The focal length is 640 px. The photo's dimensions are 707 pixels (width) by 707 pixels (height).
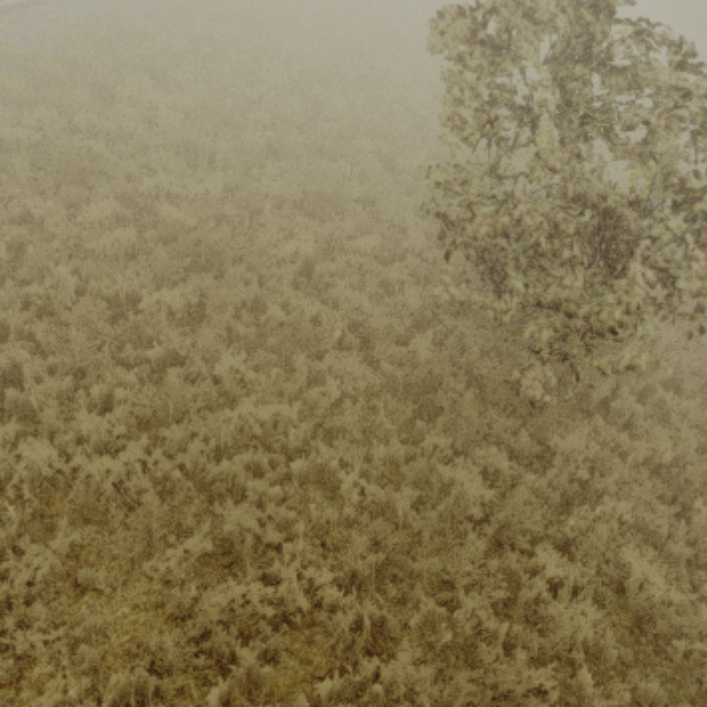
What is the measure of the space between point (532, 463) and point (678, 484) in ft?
5.70

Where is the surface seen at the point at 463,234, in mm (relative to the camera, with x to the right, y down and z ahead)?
(1224, -1334, 6823)

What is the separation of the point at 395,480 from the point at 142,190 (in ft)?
19.1

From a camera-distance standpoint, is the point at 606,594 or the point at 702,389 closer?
the point at 606,594

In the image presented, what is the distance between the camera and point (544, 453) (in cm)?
775

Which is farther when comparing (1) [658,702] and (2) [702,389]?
(2) [702,389]

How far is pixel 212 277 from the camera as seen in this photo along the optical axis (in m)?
8.74

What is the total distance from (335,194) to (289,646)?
7249 mm

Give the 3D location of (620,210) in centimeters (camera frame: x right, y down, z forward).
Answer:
(300, -161, 671)

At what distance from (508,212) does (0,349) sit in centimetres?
574

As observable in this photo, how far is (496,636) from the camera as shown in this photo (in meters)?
5.83

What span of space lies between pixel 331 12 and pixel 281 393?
16.7 metres

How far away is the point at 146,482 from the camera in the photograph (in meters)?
6.16

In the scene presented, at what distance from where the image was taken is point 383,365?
26.5 feet

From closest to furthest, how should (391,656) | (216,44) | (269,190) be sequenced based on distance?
(391,656) → (269,190) → (216,44)

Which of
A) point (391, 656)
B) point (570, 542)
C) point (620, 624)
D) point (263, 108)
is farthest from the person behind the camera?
point (263, 108)

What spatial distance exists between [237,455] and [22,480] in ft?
6.11

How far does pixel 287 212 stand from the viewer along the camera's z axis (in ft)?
34.6

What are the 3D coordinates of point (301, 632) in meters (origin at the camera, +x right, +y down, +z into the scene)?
(-0.39, 2.31, 5.79)

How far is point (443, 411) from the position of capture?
26.2 feet

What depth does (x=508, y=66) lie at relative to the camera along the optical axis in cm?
606

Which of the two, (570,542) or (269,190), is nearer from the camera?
(570,542)

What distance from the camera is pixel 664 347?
9.11m
